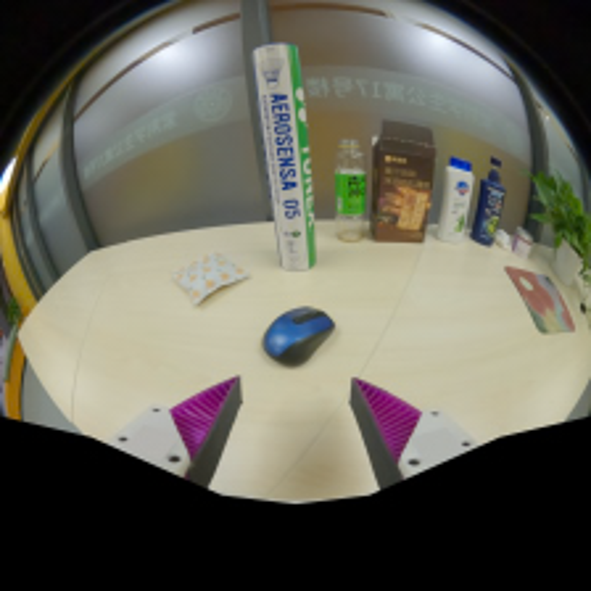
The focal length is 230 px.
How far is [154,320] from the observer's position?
0.335 meters

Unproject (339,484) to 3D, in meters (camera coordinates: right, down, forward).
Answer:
(0.039, 0.170, 0.151)

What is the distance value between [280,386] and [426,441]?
18.8 centimetres

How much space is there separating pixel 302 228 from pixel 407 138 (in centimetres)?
26.6

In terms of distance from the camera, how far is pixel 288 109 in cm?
22.6

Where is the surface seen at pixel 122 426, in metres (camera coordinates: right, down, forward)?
(-0.223, 0.169, 0.190)

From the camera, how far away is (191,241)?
21.65 inches

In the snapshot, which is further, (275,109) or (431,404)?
(275,109)

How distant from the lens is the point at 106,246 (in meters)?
0.809

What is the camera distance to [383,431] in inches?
3.50

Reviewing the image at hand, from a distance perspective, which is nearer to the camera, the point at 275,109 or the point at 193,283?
the point at 275,109

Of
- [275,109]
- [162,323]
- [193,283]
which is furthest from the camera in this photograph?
[193,283]

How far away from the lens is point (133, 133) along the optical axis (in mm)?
473

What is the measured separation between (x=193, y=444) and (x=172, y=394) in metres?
0.200

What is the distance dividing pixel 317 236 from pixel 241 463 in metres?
0.447

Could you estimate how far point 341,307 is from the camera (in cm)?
32.4

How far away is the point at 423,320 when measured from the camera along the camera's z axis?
287 mm

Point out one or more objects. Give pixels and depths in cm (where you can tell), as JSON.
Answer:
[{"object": "small flat packet", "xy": [212, 275], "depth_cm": 36.9}, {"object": "pale wooden table", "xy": [159, 331], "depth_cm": 31.6}, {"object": "clear bottle", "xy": [349, 193]}, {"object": "dark blue mouse", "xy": [299, 333], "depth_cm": 25.2}, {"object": "brown box", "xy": [402, 183], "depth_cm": 36.4}, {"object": "green plant", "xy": [563, 228]}]
